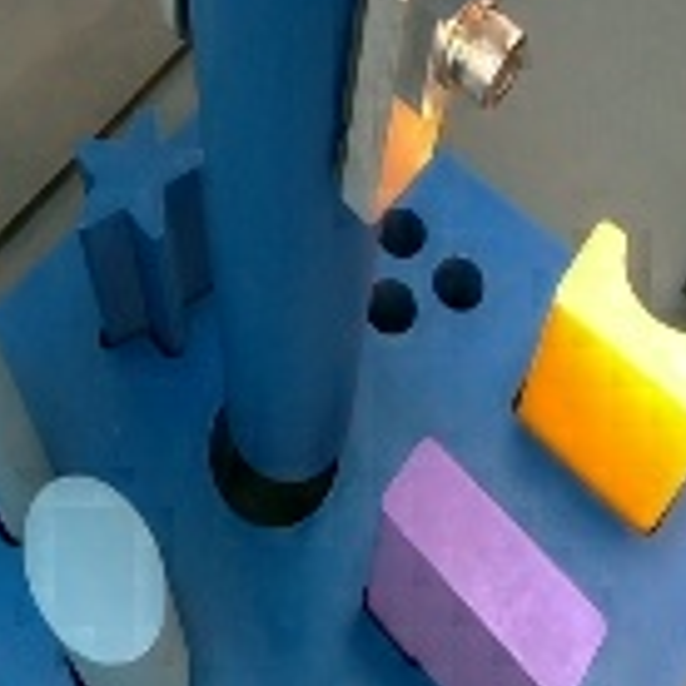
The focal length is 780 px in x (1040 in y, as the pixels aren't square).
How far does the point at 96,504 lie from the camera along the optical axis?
0.197 metres

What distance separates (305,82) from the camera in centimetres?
13.3

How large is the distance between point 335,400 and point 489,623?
0.199ft

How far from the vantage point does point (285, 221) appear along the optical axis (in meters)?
0.159

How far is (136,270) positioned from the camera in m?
0.256

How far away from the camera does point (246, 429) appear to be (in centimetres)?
23.3

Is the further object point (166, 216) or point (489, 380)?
point (489, 380)

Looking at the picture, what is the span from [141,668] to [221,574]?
5.6cm

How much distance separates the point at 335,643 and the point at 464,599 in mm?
59

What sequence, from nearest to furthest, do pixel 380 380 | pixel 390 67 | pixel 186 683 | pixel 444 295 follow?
pixel 390 67, pixel 186 683, pixel 380 380, pixel 444 295

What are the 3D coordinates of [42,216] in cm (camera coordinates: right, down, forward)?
(-14.4, -4.5, 35.7)

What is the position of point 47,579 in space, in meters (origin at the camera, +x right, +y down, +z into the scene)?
(-0.073, 0.044, 0.189)

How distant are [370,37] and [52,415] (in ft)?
0.612

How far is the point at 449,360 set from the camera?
0.915ft

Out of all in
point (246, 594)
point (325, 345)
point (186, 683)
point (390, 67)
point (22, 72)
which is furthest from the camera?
point (22, 72)

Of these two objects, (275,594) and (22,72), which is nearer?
(275,594)

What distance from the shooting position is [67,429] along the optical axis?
0.261 m

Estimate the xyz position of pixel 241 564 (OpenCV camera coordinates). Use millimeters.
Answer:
(-32, 51, 245)

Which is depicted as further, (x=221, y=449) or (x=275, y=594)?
(x=221, y=449)

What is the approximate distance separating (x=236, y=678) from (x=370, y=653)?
0.129ft

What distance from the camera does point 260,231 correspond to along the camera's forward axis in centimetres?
16.4

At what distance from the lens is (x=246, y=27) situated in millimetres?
125

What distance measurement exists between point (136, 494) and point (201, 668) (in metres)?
0.047
